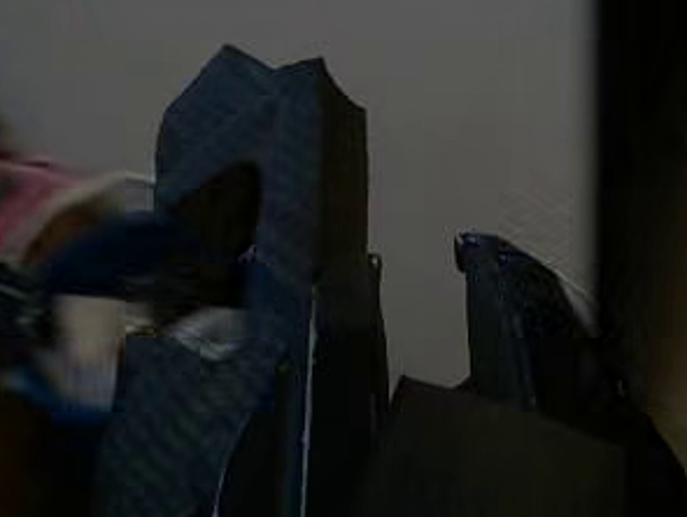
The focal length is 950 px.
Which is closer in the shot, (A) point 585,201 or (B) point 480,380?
(B) point 480,380

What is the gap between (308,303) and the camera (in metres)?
0.096

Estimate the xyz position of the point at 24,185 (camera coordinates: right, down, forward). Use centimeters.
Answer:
(-29.6, -6.9, 87.2)

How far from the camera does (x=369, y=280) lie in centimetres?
10.0

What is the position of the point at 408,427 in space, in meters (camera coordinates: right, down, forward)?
(0.005, 0.012, 0.073)

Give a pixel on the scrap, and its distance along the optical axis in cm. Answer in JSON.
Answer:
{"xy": [306, 175], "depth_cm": 11.4}

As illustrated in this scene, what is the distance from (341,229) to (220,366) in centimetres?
2.2

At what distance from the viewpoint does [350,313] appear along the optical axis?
0.091m

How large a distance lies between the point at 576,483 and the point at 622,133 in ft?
2.365

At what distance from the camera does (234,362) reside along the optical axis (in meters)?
0.110

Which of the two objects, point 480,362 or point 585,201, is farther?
point 585,201

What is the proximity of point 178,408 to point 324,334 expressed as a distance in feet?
0.126

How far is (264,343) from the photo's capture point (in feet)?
0.338

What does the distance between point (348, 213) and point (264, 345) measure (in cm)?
2.0

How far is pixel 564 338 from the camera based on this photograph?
0.296 ft

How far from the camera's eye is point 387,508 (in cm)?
6.8

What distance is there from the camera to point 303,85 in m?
0.128
